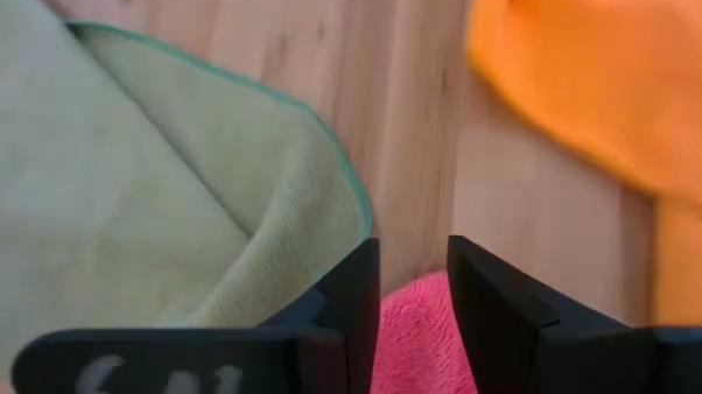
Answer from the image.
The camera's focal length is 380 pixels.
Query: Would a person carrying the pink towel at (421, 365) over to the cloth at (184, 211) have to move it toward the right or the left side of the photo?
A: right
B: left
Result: B: left
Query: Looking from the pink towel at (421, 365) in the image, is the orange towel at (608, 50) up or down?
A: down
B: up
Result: B: up
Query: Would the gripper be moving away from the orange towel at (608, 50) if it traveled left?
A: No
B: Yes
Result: B: Yes
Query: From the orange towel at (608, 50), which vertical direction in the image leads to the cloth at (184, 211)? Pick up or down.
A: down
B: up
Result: A: down
